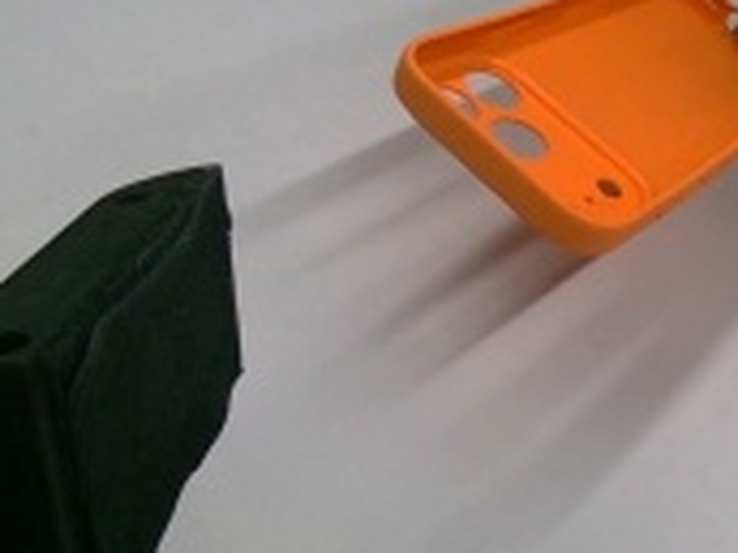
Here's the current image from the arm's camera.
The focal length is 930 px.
quick check: the spot at column 2, row 537 or the orange phone case @ column 602, row 105 closer to cam? -> The spot at column 2, row 537.
quick check: the spot at column 598, row 87 or the spot at column 538, row 542 closer to cam? -> The spot at column 538, row 542.
I want to know how far the spot at column 624, row 409 is from the camera. [cm] -> Around 26.3cm.
